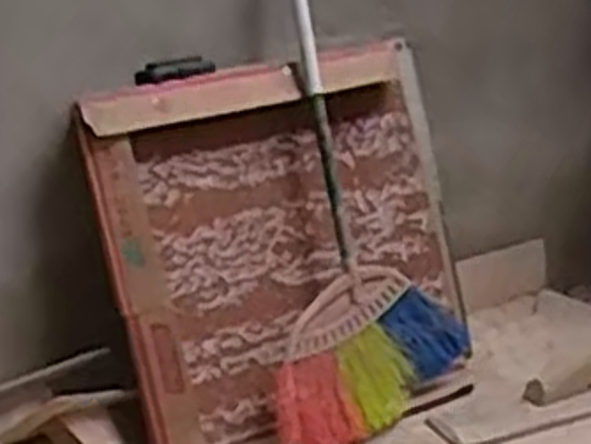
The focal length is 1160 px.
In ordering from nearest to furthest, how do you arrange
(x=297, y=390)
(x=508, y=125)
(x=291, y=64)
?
1. (x=297, y=390)
2. (x=291, y=64)
3. (x=508, y=125)

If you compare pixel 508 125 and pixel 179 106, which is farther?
pixel 508 125

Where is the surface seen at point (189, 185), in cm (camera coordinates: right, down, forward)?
(-14.7, -5.0, 161.7)

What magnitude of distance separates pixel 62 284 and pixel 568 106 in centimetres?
108.4

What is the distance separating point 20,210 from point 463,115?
97.6 centimetres

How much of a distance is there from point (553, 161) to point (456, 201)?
19.08 inches

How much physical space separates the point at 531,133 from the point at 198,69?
0.84 metres

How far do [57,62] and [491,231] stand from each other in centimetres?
77.2

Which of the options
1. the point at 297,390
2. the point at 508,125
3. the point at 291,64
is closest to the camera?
the point at 297,390

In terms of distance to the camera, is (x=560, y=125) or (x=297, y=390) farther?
(x=560, y=125)

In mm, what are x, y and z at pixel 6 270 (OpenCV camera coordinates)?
(-398, 66, 1611)

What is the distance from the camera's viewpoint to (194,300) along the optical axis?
5.149 ft

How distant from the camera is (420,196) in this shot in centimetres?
174.6

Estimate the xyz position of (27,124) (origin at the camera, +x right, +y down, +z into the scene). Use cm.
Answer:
(-36.0, -13.2, 156.8)

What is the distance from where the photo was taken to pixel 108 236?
1.57 metres

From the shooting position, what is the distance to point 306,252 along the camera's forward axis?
1.66 m

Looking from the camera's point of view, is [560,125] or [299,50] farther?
[560,125]

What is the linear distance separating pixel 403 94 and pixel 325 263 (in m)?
0.30

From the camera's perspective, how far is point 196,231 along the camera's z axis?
160.7 cm

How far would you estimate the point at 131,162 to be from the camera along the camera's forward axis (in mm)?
1556

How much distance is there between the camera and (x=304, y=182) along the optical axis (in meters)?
1.71

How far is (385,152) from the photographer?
69.15 inches

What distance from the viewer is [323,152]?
5.389 feet
